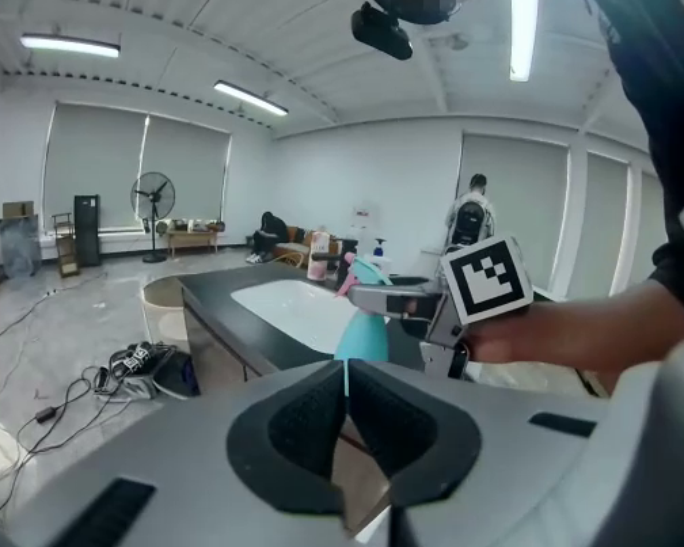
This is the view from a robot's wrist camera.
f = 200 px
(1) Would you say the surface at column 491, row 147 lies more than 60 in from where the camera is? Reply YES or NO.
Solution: YES
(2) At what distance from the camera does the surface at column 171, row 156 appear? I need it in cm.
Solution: About 268.9 cm
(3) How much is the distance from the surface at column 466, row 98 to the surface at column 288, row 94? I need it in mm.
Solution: About 2412 mm
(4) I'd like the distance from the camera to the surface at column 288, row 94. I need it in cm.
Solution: About 217.1 cm
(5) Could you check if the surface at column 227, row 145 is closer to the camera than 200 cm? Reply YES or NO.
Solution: NO
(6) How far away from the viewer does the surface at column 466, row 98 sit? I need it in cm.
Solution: About 186.5 cm
